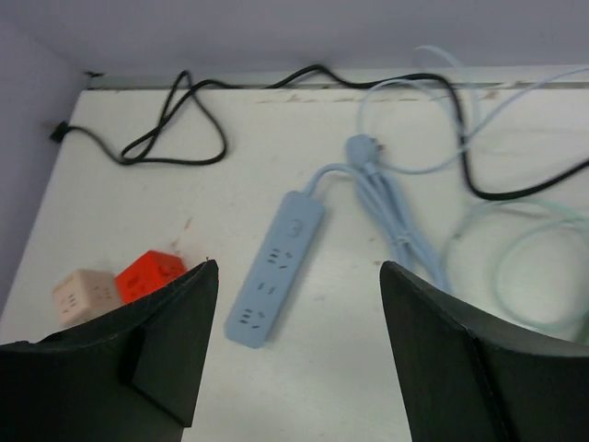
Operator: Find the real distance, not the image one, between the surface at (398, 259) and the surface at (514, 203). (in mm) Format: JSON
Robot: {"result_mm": 125}
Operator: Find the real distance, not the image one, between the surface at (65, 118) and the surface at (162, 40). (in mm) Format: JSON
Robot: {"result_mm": 276}
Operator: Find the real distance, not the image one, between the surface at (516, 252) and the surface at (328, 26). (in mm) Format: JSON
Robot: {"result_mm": 311}
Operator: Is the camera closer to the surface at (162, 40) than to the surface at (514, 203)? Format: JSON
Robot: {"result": false}
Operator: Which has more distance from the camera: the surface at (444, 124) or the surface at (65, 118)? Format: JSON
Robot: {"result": "surface at (65, 118)"}
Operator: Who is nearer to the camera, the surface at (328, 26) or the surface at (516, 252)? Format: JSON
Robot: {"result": "surface at (516, 252)"}
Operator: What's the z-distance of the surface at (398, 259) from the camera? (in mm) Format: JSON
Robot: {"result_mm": 361}
